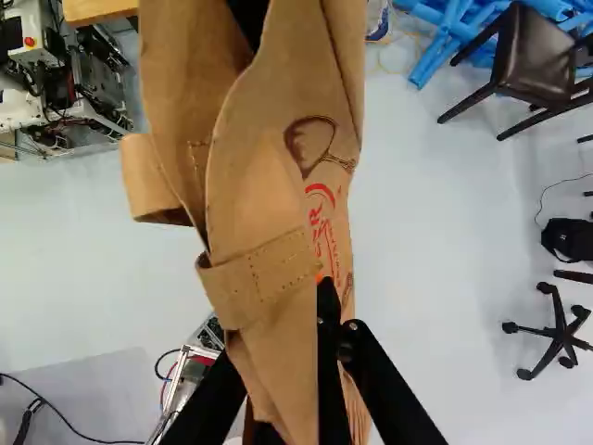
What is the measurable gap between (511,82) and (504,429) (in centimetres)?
215.0

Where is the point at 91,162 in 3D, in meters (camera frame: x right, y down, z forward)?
(-1.184, -0.378, 1.214)

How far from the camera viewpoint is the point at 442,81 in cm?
136.4

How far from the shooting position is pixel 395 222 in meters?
1.364

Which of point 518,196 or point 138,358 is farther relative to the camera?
point 518,196

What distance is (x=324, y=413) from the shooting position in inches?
3.31

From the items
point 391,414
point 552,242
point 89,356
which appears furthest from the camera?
point 552,242

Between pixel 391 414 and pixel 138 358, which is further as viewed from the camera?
pixel 138 358

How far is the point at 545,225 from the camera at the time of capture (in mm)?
1450

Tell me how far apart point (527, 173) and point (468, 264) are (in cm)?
72.9

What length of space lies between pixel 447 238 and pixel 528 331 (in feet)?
2.679

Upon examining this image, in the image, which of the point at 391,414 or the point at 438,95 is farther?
the point at 438,95

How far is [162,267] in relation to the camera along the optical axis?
1.264 metres

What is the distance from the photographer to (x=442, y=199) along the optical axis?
4.538 ft

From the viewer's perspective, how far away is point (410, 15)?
133.4 centimetres

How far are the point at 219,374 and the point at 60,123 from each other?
5.388 ft

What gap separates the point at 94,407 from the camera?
4.132 ft

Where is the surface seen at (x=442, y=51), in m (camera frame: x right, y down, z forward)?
(0.810, -1.050, 1.272)

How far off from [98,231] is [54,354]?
2.547 feet

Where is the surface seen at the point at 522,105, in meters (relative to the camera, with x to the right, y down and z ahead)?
(1.433, -0.825, 1.410)

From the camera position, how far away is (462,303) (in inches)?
55.49

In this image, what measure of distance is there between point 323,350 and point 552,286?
83.06 inches

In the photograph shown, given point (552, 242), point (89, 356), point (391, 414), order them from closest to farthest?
point (391, 414), point (89, 356), point (552, 242)
